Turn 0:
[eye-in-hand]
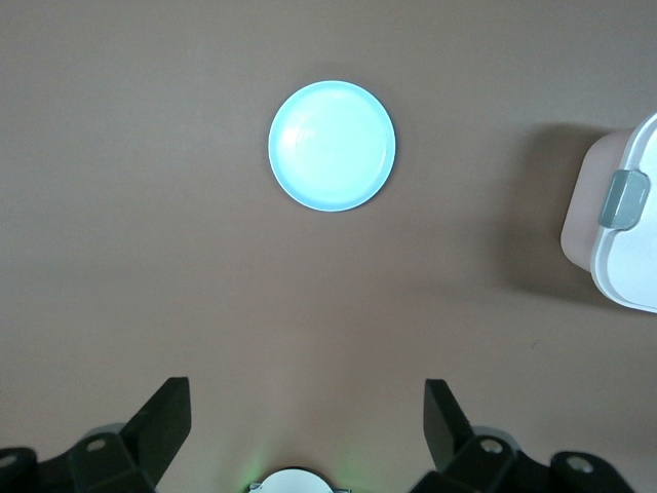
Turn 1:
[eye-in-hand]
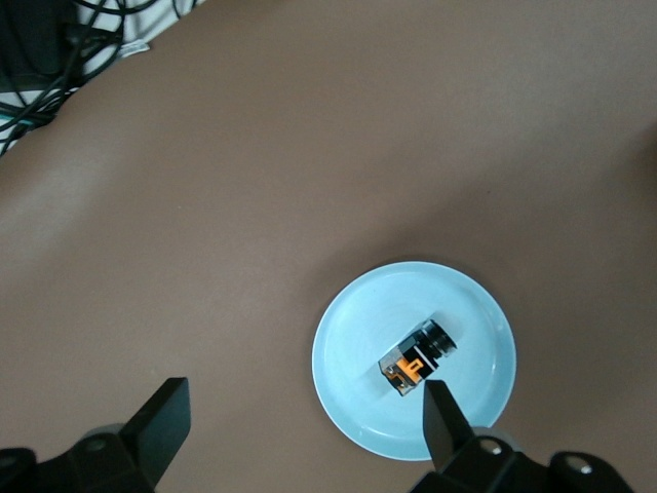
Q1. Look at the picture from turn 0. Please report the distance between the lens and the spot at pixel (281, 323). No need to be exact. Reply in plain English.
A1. In camera coordinates, the spot at pixel (281, 323) has a depth of 26 in.

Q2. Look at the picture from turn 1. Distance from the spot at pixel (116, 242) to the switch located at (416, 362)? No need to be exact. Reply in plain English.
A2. A straight line from the switch located at (416, 362) to the spot at pixel (116, 242) would be 12 in long.

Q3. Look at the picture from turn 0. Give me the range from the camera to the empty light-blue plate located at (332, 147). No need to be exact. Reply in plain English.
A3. The estimated depth of the empty light-blue plate located at (332, 147) from the camera is 23 in.

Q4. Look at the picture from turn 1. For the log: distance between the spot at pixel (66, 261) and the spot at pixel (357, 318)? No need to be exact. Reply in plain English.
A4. The straight-line distance between the spot at pixel (66, 261) and the spot at pixel (357, 318) is 11 in.

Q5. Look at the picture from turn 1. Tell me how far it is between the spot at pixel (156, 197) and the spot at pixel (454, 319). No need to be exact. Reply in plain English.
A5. The estimated distance from the spot at pixel (454, 319) to the spot at pixel (156, 197) is 12 in.

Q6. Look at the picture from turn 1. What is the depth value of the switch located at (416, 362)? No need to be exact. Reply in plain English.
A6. Relative to the camera, the switch located at (416, 362) sits at a depth of 14 in.

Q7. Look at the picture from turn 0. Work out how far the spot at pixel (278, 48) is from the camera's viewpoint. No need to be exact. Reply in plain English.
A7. The spot at pixel (278, 48) is at a depth of 22 in.

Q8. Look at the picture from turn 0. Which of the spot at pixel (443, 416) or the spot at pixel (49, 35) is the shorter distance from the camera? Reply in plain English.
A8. Looking at the spot at pixel (443, 416) and the spot at pixel (49, 35), what sits nearer the lens is the spot at pixel (443, 416).

